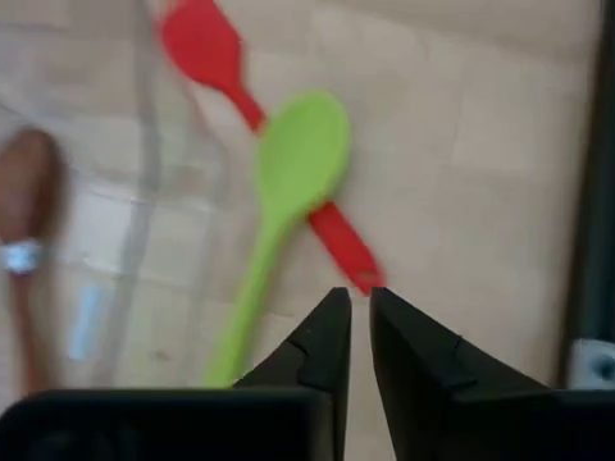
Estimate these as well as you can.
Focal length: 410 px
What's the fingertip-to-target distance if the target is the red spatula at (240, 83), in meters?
about 0.189m
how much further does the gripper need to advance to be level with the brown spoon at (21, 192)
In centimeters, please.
about 13.8cm
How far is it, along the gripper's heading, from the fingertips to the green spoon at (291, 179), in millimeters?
about 118mm
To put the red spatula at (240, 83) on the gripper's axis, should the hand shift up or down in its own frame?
up
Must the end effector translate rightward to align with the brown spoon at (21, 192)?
nope
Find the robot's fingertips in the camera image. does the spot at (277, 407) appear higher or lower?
lower
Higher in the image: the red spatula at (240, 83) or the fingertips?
the red spatula at (240, 83)
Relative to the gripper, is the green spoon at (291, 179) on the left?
yep
